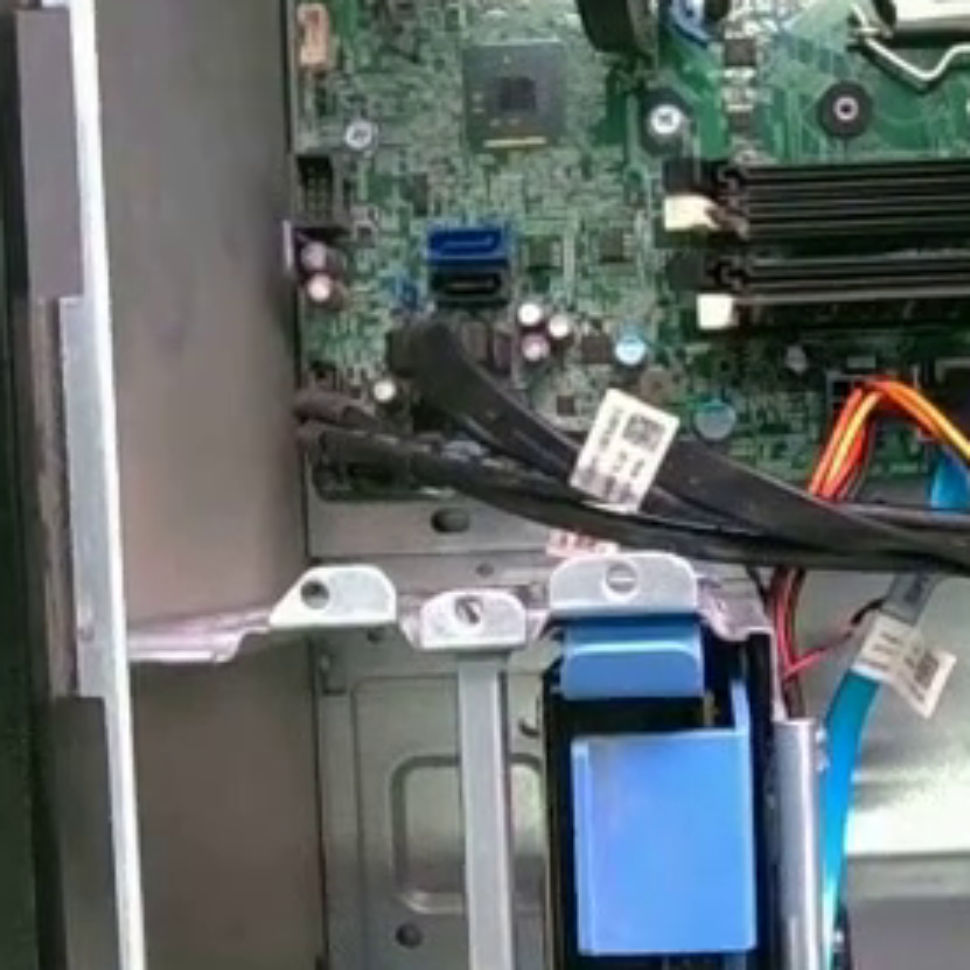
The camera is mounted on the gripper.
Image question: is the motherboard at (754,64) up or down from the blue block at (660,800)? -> up
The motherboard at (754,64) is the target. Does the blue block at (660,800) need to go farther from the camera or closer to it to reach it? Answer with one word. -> farther
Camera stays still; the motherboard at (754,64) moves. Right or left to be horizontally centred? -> left
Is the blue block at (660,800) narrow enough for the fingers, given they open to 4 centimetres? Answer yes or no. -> yes
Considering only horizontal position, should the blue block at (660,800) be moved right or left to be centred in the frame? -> left
